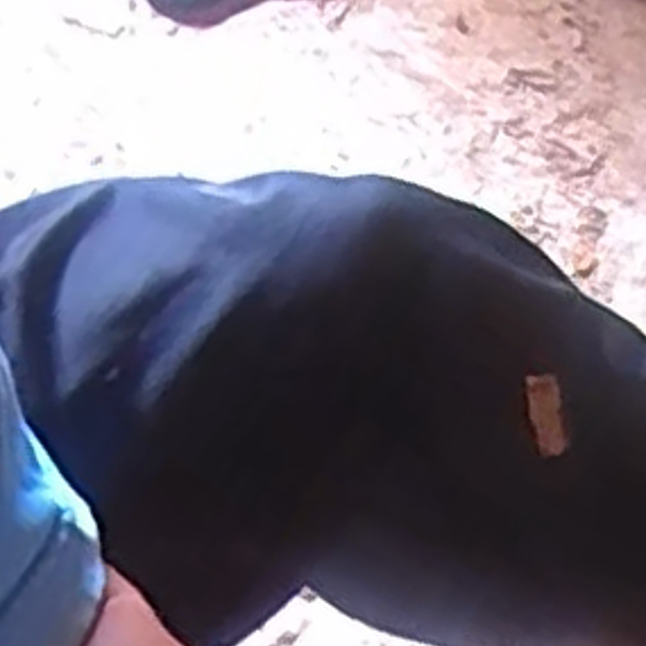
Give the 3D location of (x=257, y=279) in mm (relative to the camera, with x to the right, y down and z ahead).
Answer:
(-23, -15, 469)

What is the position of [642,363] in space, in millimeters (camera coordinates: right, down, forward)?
(123, 16, 498)

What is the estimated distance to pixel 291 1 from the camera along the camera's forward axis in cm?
103.2

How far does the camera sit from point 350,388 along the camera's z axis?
0.48m

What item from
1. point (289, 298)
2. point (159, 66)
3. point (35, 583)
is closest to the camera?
point (35, 583)

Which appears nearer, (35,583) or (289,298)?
(35,583)

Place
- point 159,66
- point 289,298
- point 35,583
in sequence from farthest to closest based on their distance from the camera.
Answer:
point 159,66
point 289,298
point 35,583

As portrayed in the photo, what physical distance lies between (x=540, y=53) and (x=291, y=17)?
199 mm

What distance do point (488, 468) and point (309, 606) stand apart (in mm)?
203

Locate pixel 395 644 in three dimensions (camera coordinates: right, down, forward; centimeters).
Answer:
(3.6, 15.4, 64.3)

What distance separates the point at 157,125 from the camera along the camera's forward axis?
36.90 inches

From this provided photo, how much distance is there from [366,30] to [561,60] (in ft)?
0.51

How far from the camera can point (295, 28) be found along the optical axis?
3.312ft

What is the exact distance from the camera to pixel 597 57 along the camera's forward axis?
3.173 ft

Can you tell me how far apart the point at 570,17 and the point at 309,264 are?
0.61 metres

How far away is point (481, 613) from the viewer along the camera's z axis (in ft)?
1.68

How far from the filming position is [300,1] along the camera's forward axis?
1.03 metres

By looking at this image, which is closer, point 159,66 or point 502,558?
point 502,558

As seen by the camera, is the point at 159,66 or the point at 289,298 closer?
the point at 289,298

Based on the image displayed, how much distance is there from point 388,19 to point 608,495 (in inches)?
24.19

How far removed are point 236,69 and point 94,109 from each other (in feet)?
0.36

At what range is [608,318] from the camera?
50.5 cm

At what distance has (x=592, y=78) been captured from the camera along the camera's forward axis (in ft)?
3.07
